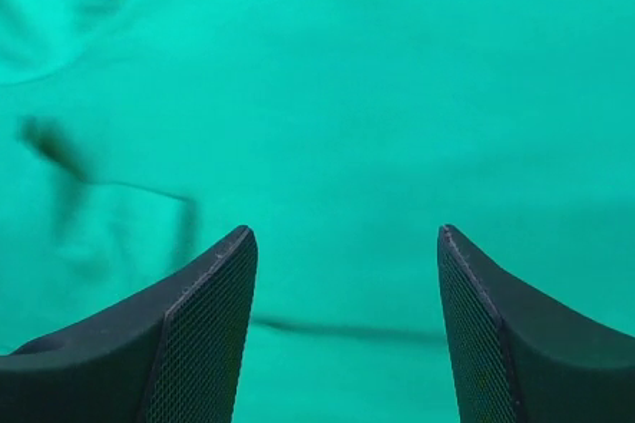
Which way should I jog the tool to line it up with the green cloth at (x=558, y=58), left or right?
Right
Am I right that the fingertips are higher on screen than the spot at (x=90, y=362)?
Yes
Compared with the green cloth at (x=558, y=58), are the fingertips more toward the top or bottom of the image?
Bottom
